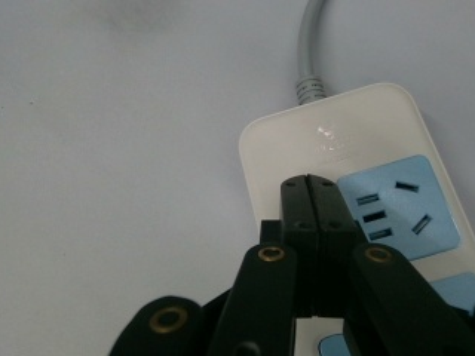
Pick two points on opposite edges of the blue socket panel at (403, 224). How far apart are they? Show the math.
True size ≈ 3.3 cm
Endpoints: (382, 165), (416, 258)
Size in the image = sqrt((416 - 382)^2 + (258 - 165)^2) = 99 px
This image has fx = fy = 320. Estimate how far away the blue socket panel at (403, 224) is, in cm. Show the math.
Distance = focal length * true size / size in the image = 320 * 3.3 / 99 = 10.7 cm
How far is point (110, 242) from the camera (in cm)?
15.1
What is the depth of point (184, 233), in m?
0.147
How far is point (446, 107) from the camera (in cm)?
14.8
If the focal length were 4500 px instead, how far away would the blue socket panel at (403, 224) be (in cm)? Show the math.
Distance = focal length * true size / size in the image = 4500 * 3.3 / 99 = 150.0 cm
